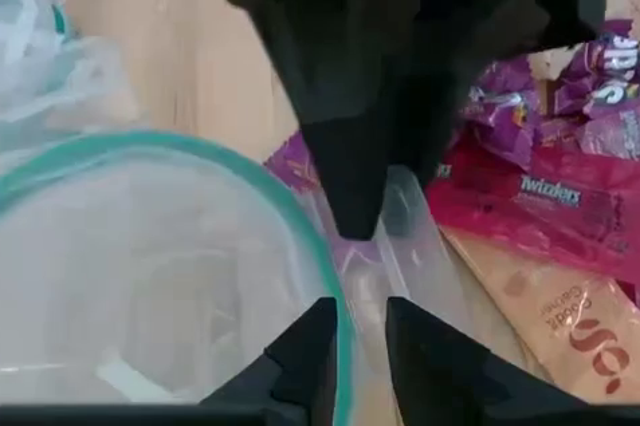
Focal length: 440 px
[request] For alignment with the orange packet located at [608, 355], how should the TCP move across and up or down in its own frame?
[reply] Right 117 mm, down 59 mm
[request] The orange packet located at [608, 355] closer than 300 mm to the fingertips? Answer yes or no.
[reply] Yes
